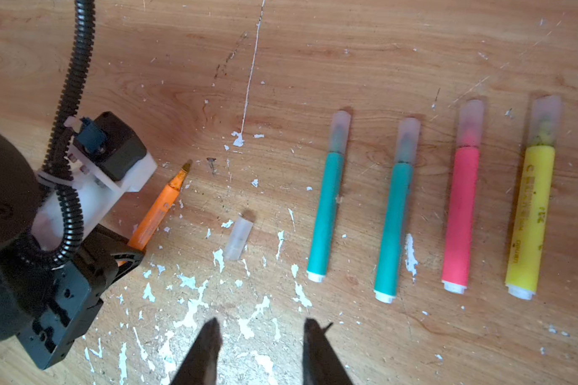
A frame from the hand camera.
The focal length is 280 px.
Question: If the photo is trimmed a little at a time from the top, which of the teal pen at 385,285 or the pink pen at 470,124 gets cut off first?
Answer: the pink pen

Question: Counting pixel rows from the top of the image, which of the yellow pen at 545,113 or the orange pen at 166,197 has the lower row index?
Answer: the yellow pen

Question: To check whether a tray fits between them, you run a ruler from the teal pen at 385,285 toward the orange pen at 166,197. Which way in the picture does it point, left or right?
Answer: left

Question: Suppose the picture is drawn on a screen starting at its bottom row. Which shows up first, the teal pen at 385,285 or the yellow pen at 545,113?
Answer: the teal pen

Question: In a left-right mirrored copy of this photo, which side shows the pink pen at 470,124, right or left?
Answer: left

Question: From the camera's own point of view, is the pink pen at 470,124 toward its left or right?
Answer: right

